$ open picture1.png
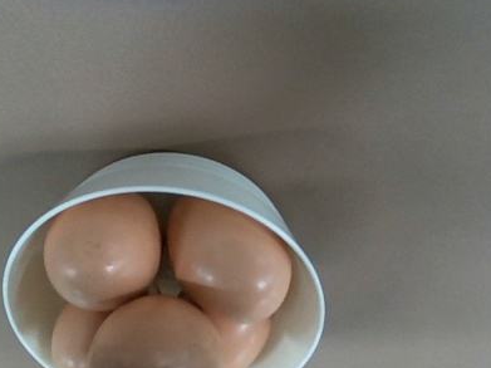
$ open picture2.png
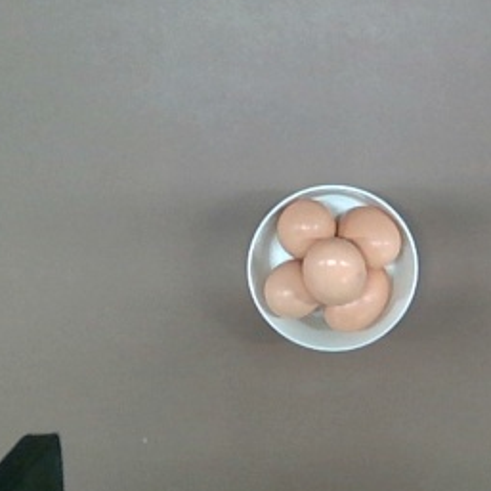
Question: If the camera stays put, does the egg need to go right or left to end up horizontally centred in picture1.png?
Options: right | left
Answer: right

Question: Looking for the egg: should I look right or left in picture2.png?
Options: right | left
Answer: right

